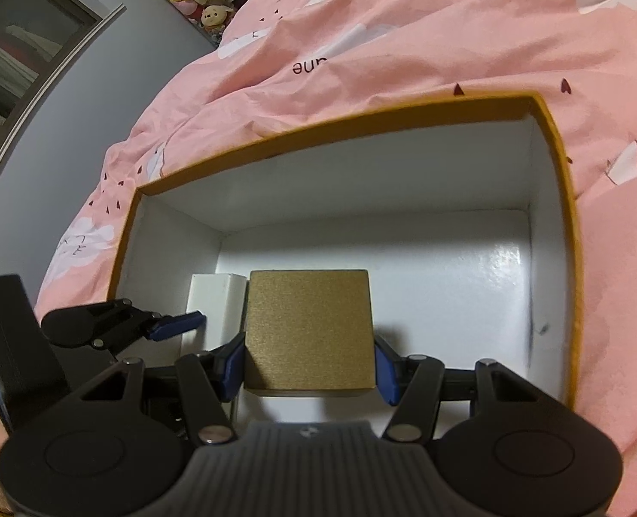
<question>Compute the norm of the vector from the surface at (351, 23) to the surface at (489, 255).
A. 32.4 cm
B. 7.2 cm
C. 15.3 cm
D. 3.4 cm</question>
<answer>A. 32.4 cm</answer>
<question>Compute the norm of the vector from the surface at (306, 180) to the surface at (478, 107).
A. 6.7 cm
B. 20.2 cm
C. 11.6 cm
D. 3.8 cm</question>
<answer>C. 11.6 cm</answer>
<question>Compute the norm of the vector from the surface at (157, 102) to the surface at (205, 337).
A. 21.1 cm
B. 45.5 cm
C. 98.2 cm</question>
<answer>B. 45.5 cm</answer>
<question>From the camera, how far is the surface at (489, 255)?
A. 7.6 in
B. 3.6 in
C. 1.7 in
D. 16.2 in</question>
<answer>A. 7.6 in</answer>
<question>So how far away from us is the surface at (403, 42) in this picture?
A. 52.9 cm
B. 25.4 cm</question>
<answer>B. 25.4 cm</answer>
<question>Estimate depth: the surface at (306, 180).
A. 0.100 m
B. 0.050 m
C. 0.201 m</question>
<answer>C. 0.201 m</answer>
